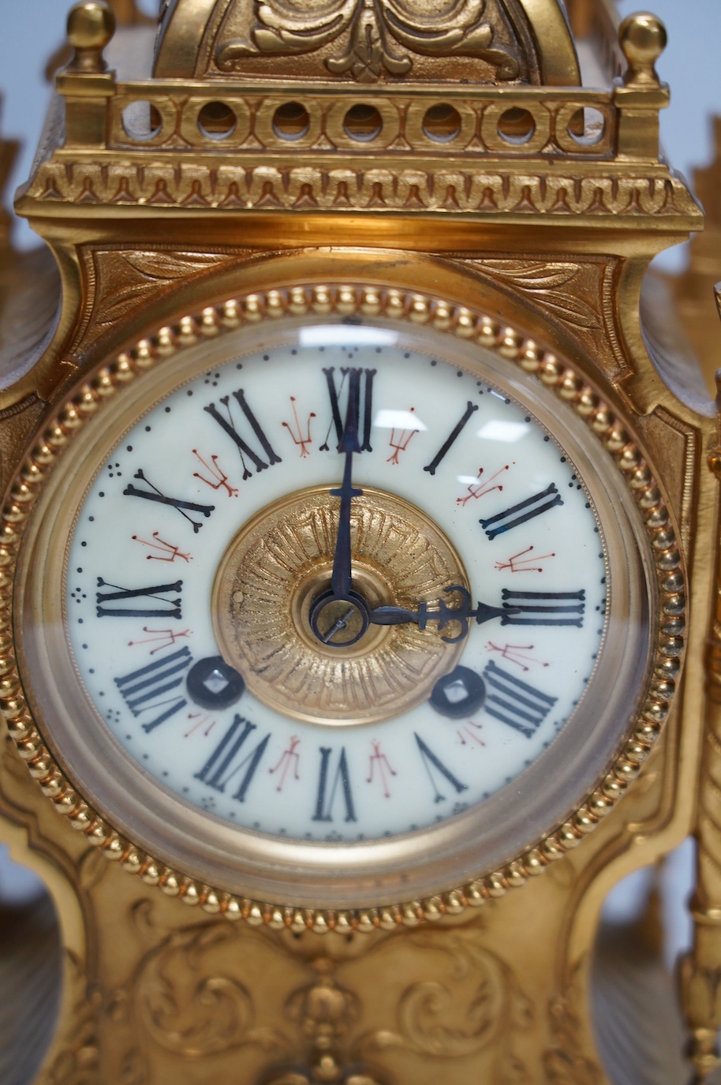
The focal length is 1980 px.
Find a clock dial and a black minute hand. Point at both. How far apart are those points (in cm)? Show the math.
Clock dial: at (338, 612), depth ≈ 31.9 cm
Black minute hand: at (346, 491), depth ≈ 31.6 cm
Difference in the image plane ≈ 2.0 cm
Depth difference = 31.9 - 31.6 = 0.3 cm
Distance = √(difference in the image plane² + depth difference²) = √(2.0² + 0.3²) = 2.0 cm
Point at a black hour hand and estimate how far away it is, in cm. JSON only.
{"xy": [442, 614], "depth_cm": 32.1}
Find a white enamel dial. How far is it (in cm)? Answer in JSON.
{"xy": [293, 454], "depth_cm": 31.6}
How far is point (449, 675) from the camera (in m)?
0.327
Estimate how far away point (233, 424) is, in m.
0.314
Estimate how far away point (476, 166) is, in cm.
30.5
